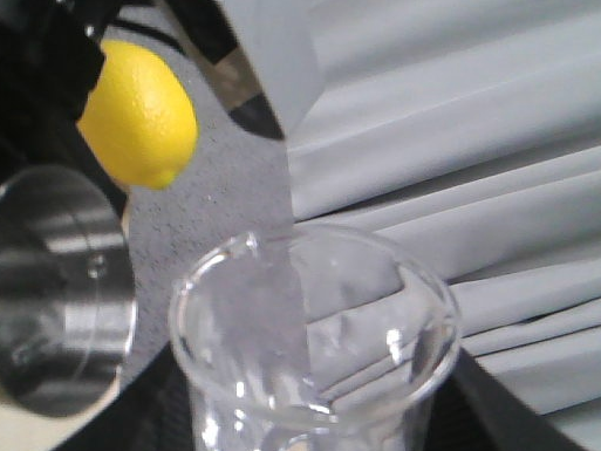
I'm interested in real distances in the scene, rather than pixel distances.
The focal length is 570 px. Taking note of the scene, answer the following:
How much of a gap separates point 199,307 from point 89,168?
4.06 inches

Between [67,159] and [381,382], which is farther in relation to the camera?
[67,159]

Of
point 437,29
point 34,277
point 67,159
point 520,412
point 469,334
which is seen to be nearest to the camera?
point 520,412

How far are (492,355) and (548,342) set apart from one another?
0.170 ft

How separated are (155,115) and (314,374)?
232 mm

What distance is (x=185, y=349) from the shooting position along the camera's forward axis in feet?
0.34

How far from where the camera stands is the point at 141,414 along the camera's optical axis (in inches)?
3.35

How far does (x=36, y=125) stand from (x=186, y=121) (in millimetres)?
181

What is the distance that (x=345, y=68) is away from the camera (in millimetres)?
783

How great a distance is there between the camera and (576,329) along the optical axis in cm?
52.8

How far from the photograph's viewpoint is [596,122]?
2.028 ft

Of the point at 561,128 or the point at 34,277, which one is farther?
the point at 561,128

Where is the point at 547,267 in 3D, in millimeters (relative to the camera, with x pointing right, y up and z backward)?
(256, -44, -592)

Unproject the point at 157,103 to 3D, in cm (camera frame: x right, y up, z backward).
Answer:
(-7.8, 6.7, -31.6)

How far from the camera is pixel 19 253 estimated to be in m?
0.12

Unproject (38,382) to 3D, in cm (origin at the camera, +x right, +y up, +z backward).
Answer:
(-5.3, -3.2, -12.0)

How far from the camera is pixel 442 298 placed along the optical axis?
0.10 meters

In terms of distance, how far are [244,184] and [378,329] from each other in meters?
0.50

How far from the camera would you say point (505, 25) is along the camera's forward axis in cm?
72.6

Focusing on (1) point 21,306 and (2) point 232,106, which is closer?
(1) point 21,306

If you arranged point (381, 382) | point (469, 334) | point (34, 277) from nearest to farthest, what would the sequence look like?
point (381, 382) → point (34, 277) → point (469, 334)

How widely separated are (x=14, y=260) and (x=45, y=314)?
0.01m

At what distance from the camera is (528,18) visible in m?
0.72
